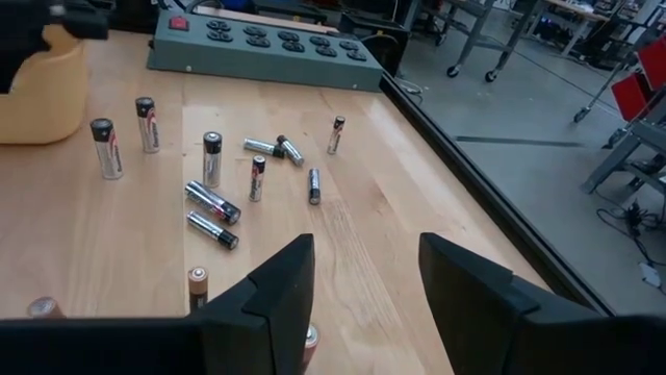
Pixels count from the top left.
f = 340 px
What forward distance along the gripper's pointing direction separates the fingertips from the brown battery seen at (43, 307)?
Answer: The brown battery seen at (43, 307) lies ahead of the gripper tips, along the gripper axis, by 26mm.
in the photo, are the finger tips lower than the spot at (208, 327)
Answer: No.
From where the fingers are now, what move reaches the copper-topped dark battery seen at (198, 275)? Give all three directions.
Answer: For the jaws to reach the copper-topped dark battery seen at (198, 275), they need to travel 84mm to the left, 52mm down and 58mm forward.
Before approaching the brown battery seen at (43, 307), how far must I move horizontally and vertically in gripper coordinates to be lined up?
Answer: The sideways and vertical offset from the gripper's axis to the brown battery seen at (43, 307) is 141mm to the left and 47mm down.
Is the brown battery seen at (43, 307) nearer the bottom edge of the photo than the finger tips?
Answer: Yes.
